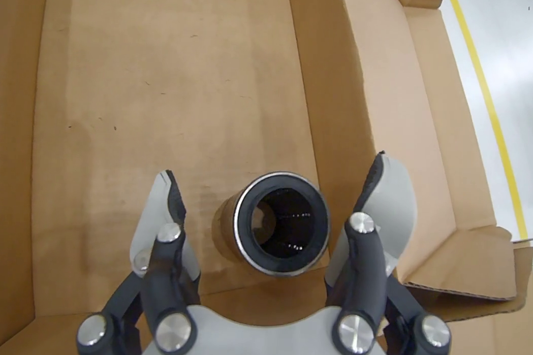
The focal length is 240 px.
> The cardboard box located at column 251, row 42 remains still. In the picture, must the cylinder travel down or up to get to it?
up
> From what you can see, is the cylinder narrow enough to fit between fingers opened to 12 centimetres? (Y/N)
Y.
